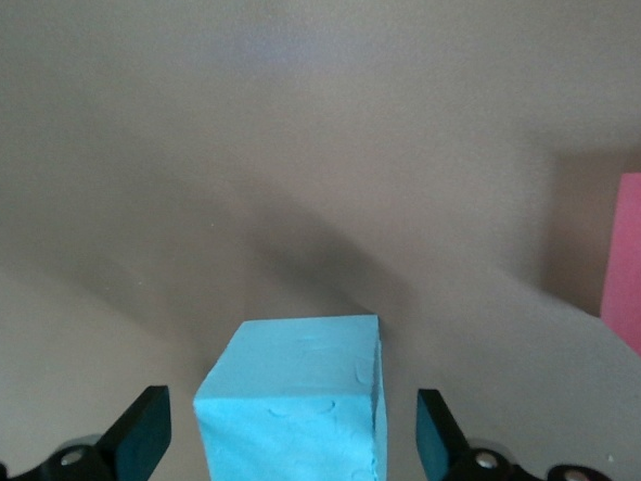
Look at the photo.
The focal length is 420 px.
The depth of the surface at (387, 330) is 18.1 centimeters.
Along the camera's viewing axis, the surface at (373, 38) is 15.0 centimeters out.
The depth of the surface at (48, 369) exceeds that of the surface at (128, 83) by 4.7 centimeters.
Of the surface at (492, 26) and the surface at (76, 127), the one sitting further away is the surface at (76, 127).
